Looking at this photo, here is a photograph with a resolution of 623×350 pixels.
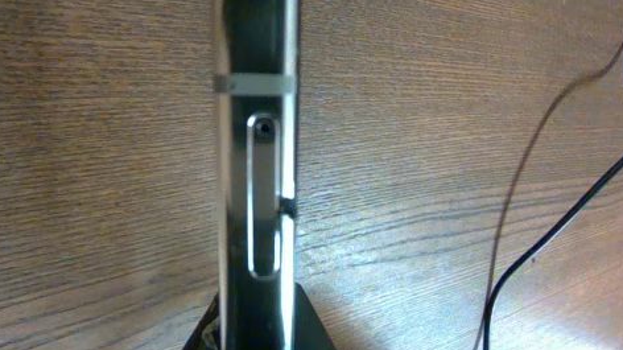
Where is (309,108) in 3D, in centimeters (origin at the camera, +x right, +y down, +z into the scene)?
(-0.1, -2.8, 18.3)

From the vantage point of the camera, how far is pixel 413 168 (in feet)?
0.768

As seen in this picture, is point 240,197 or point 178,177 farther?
point 178,177

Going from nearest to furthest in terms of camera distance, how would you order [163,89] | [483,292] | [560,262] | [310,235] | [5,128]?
[5,128] < [163,89] < [310,235] < [483,292] < [560,262]

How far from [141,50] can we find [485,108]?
200mm

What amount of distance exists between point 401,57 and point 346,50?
3.5 cm

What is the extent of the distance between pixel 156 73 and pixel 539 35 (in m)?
0.241

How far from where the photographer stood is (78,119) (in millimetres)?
129

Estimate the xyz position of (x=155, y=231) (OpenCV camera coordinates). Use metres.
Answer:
(-0.058, 0.021, 0.155)

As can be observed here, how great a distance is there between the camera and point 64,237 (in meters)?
0.136

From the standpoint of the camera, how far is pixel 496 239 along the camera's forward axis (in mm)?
306

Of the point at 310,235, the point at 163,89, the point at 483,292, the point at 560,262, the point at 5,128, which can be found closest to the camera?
the point at 5,128

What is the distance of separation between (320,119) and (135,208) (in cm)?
8.5

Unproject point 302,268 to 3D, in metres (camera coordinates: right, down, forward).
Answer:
(-0.005, 0.044, 0.204)

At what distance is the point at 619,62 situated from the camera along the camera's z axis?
13.84 inches

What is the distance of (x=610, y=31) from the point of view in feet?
1.082

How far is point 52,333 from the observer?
14.2cm

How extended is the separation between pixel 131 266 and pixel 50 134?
0.056 metres

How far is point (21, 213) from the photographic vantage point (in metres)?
0.126

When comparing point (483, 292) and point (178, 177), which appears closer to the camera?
point (178, 177)

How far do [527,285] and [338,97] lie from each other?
0.819 feet

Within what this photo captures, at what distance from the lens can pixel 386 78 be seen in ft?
0.675

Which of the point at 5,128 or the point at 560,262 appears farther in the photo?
the point at 560,262
